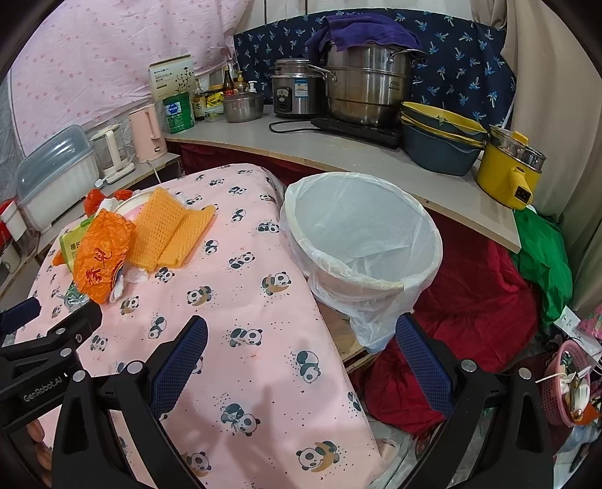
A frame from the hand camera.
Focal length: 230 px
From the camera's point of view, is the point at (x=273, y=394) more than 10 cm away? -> yes
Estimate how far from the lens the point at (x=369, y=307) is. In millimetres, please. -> 290 mm
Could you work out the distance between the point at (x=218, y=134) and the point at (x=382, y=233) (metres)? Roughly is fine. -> 0.66 m
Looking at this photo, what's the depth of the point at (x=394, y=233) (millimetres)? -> 440 mm
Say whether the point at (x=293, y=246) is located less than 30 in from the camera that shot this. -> yes
